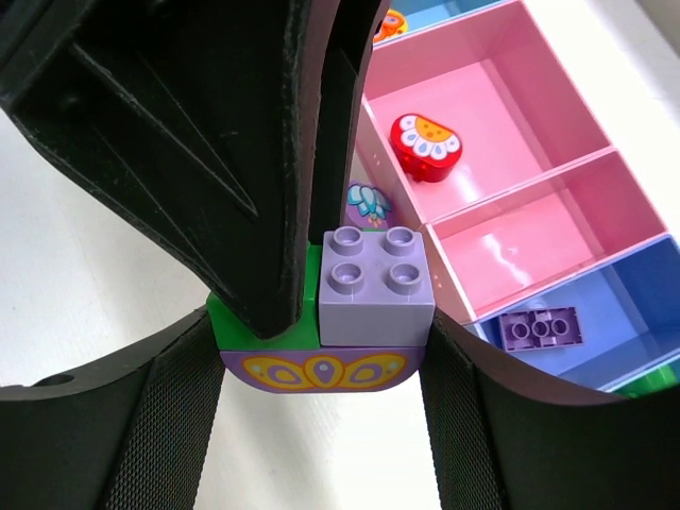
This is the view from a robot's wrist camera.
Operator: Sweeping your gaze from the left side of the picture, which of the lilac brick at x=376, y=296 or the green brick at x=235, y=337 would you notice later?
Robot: The lilac brick
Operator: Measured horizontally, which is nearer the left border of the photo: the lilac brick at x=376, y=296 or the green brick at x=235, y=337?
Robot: The green brick
